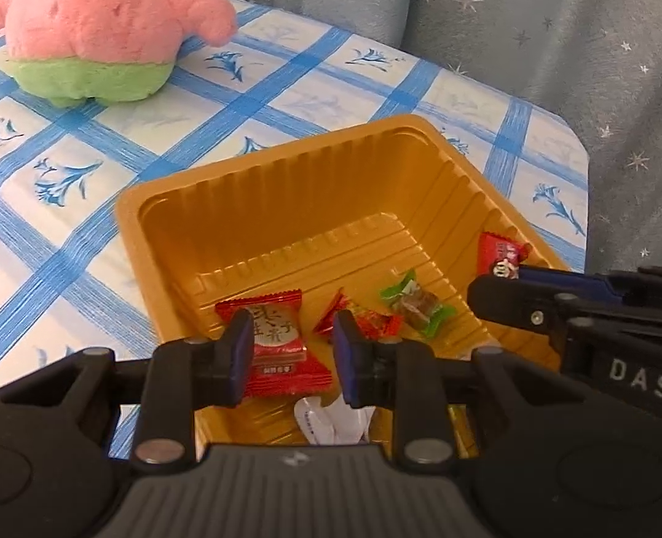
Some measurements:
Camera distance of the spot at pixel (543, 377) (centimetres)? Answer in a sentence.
From the lens, the spot at pixel (543, 377) is about 8.4 centimetres away.
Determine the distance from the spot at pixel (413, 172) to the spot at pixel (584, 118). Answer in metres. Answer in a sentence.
The straight-line distance between the spot at pixel (413, 172) and the spot at pixel (584, 118) is 0.344 metres.
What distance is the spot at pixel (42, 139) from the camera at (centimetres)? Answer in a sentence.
From the lens, the spot at pixel (42, 139) is about 32.6 centimetres away.
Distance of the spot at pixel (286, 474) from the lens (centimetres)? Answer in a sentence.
The spot at pixel (286, 474) has a depth from the camera of 6.0 centimetres.
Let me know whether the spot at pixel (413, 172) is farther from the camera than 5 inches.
Yes.
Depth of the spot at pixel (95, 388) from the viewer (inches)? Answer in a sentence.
Seen from the camera, the spot at pixel (95, 388) lies at a depth of 3.0 inches.
